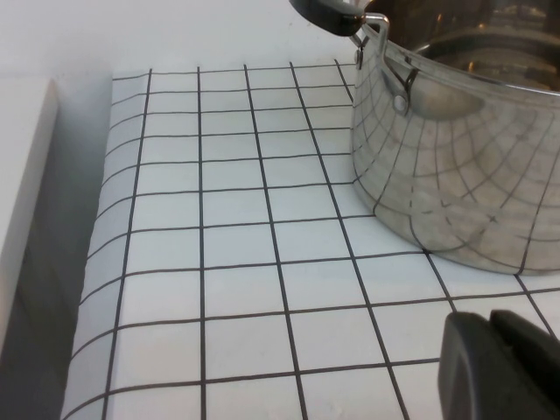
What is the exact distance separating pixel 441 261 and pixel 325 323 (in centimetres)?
8.9

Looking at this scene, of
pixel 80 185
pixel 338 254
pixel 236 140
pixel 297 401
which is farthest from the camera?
pixel 80 185

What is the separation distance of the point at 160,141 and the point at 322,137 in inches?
5.58

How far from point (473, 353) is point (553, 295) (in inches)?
10.13

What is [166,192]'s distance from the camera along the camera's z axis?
40.8 cm

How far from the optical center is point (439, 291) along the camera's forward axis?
12.50 inches

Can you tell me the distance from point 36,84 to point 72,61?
0.148ft

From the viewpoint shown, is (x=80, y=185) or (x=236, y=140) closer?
(x=236, y=140)

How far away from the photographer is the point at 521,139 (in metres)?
0.27

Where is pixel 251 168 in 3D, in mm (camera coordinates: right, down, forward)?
(-21, -40, 430)

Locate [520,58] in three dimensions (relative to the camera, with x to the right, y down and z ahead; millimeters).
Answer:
(199, -131, 437)

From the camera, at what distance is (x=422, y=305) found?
0.31 metres

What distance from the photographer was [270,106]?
19.96 inches

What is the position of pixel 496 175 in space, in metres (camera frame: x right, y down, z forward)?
(0.118, -0.023, 0.286)

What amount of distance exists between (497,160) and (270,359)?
0.16 metres

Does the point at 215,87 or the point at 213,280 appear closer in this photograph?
the point at 213,280

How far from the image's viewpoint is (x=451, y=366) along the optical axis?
4.28 inches

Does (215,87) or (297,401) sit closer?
(297,401)

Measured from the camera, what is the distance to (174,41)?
1.801ft

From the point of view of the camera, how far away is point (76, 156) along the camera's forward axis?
62.1 cm

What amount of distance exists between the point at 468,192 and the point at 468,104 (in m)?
0.06

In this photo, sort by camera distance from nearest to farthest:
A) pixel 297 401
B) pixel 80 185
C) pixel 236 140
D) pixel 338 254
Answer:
pixel 297 401, pixel 338 254, pixel 236 140, pixel 80 185

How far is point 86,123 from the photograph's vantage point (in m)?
0.60
